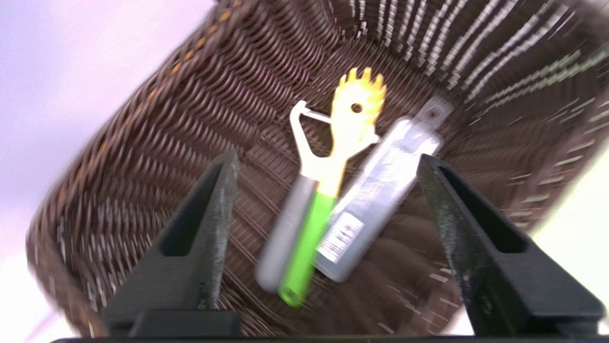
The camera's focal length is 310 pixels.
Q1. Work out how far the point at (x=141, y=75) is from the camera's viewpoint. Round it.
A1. 17 centimetres

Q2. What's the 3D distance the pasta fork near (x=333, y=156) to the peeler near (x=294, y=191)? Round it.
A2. 4 centimetres

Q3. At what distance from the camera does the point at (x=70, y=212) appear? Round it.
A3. 17 centimetres

